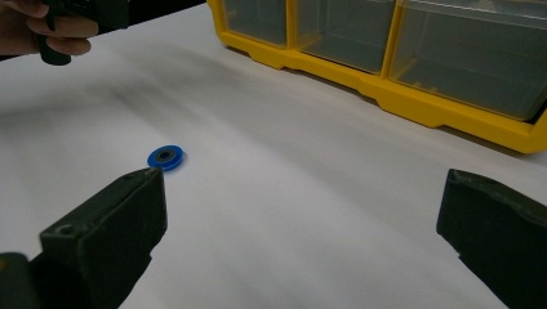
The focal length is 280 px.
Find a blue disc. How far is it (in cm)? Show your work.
Position in the image: (165, 157)
Opposite edges: (149, 158), (182, 158)
Size in pixels = 182 − 149 = 33 px
Real size ≈ 2.8 cm
Distance from the camera = focal length × real size / size in pixels = 280 × 2.8 / 33 = 23.8 cm
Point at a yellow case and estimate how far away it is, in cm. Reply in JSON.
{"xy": [425, 107], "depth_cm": 24.2}
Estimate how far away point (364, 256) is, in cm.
16.7
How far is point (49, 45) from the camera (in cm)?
26.4
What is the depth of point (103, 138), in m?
0.270
